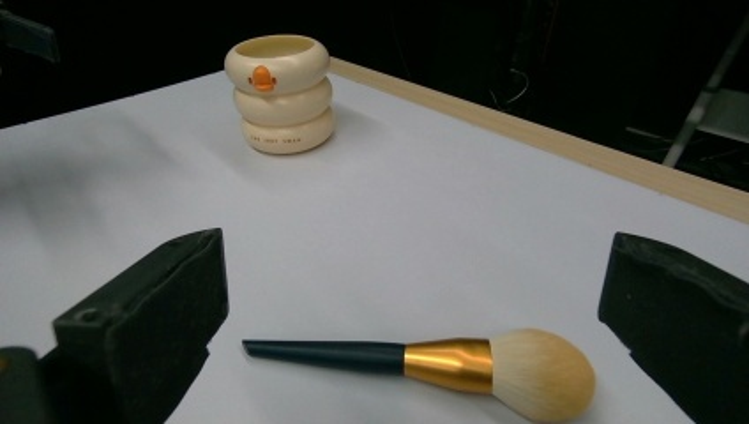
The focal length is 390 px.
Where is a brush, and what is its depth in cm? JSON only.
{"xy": [527, 366], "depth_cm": 18.9}
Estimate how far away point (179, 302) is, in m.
0.062
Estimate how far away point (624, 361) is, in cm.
21.7
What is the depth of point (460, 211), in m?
0.326
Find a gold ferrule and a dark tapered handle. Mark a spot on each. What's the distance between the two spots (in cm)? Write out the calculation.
Gold ferrule: pixel (447, 363), depth ≈ 20.3 cm
Dark tapered handle: pixel (370, 357), depth ≈ 21.1 cm
Offset in the image plane ≈ 4.1 cm
Depth offset = 21.1 - 20.3 = 0.8 cm
Distance = √(offset in the image plane² + depth offset²) = √(4.1² + 0.8²) = 4.2 cm
